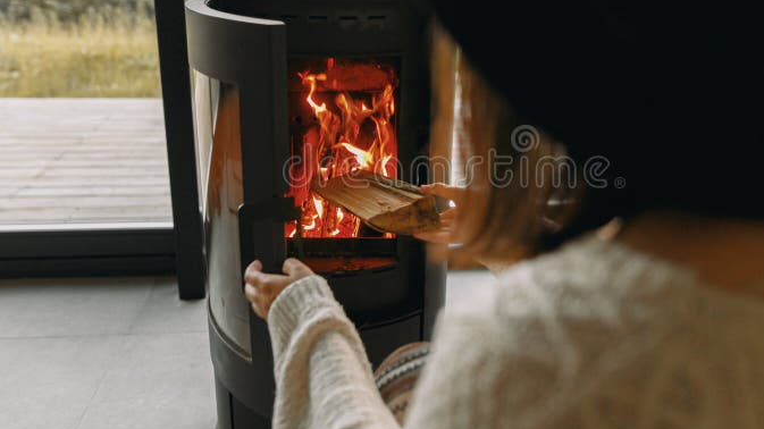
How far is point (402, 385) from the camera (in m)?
1.042
